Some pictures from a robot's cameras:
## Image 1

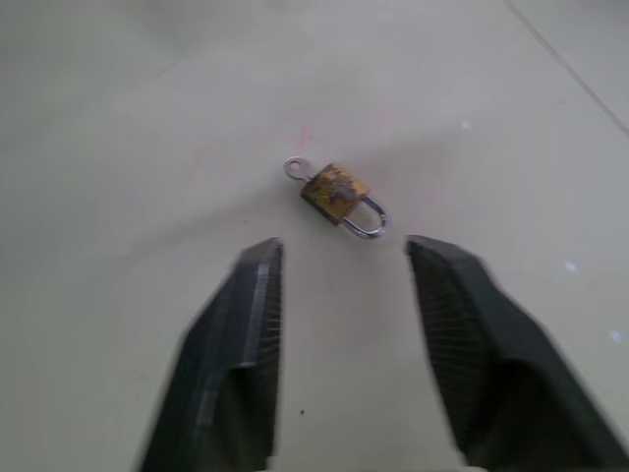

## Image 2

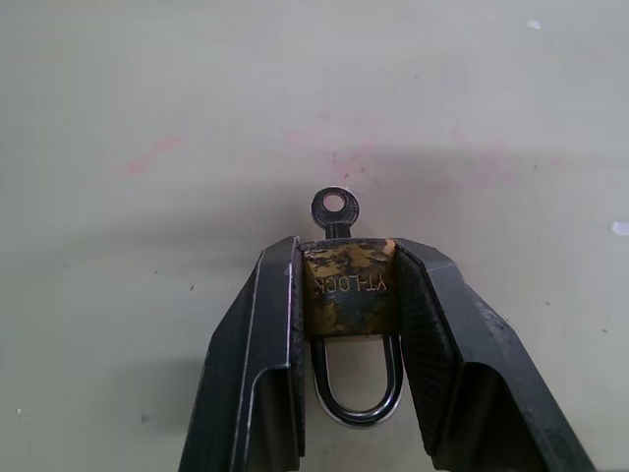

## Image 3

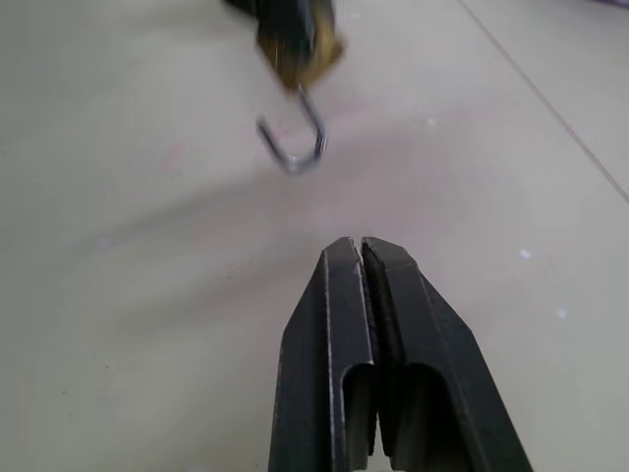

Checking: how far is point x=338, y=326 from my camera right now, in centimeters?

6.4

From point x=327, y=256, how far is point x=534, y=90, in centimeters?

23.6

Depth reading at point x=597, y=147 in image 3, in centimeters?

23.4

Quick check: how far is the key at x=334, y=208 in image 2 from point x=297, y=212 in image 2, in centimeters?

1.4

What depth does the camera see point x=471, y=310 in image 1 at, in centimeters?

6.7

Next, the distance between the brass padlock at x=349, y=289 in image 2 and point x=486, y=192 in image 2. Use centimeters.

6.9

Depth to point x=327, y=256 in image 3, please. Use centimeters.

7.9

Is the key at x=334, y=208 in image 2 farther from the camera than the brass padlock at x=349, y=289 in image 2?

yes

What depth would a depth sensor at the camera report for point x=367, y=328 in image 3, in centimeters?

6.4

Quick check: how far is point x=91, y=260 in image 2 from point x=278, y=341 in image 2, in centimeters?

7.0

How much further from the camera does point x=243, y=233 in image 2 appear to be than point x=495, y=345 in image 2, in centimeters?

5.3

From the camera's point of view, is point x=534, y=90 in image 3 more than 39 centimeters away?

no

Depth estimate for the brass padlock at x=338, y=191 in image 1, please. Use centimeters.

16.9

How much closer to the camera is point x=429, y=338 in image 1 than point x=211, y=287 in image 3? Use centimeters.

5.8

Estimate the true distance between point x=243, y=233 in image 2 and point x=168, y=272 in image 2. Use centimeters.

2.3

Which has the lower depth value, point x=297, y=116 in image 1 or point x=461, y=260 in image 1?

point x=461, y=260 in image 1

